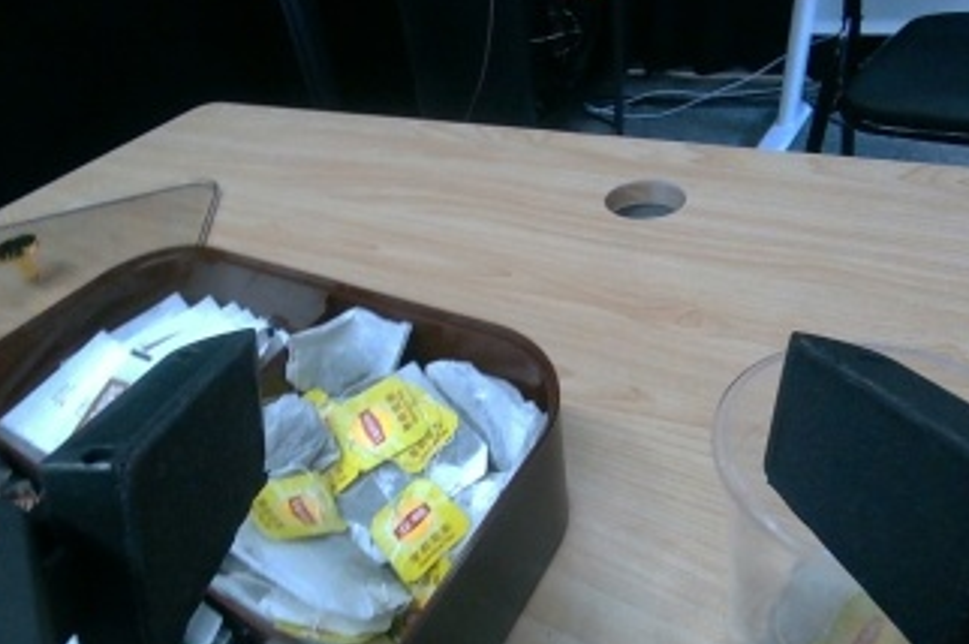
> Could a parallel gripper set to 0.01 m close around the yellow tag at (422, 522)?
No
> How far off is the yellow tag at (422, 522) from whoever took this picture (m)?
About 0.217 m
